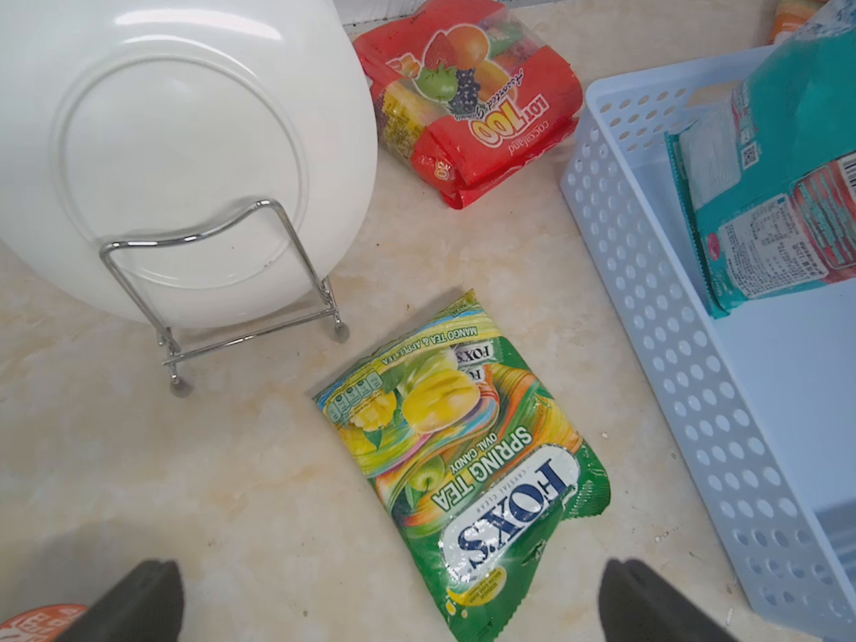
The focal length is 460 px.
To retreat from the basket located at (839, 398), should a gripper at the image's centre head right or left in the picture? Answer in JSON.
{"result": "left"}
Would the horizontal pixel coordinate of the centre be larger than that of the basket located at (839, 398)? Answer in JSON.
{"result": "no"}
